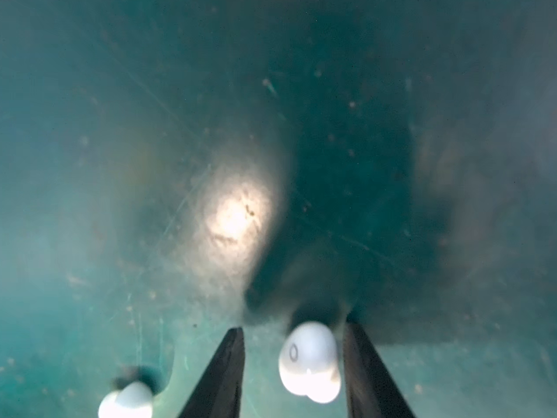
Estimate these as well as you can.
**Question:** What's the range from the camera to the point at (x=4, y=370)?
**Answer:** Maybe 6.2 inches.

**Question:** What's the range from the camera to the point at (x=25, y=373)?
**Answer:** Maybe 6.1 inches.

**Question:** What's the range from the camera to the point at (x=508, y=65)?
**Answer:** Maybe 2.2 inches.

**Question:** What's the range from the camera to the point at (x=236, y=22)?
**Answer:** Maybe 2.4 inches.

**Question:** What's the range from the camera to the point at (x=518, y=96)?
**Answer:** Maybe 2.3 inches.

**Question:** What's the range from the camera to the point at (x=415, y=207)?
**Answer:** Maybe 3.0 inches.

